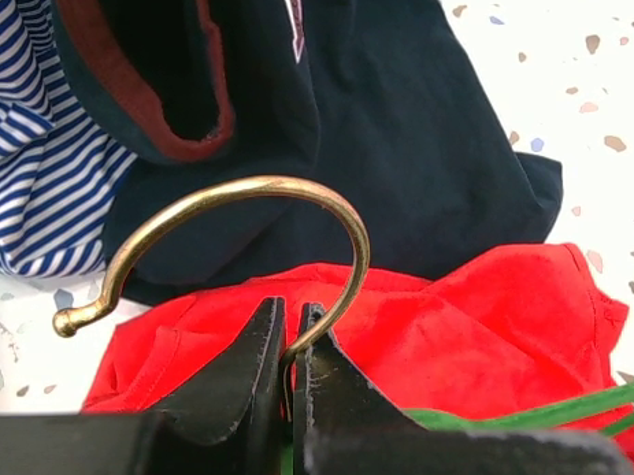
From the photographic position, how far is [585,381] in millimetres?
352

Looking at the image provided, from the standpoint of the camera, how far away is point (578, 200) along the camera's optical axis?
1.409 feet

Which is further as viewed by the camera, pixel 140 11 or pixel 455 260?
pixel 455 260

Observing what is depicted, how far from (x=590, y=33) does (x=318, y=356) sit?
508 mm

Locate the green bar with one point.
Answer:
(562, 407)

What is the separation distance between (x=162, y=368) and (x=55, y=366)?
0.106 metres

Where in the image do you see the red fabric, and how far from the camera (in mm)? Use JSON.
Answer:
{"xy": [479, 318], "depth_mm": 364}

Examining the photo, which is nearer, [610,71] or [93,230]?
[93,230]

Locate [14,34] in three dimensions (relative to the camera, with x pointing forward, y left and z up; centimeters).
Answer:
(25.4, 14.6, 9.8)

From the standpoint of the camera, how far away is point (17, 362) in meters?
0.352

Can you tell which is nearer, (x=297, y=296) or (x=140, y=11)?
(x=140, y=11)

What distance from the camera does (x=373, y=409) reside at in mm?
77

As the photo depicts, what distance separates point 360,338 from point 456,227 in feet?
0.387

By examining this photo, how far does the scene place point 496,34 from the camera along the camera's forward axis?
1.557ft

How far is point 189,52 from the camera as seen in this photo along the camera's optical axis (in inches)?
9.27

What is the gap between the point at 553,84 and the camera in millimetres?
463

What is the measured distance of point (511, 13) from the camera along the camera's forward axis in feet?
1.590

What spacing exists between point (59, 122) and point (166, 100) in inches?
6.47

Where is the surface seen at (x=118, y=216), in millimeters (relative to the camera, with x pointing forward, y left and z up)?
(342, 127, 13)
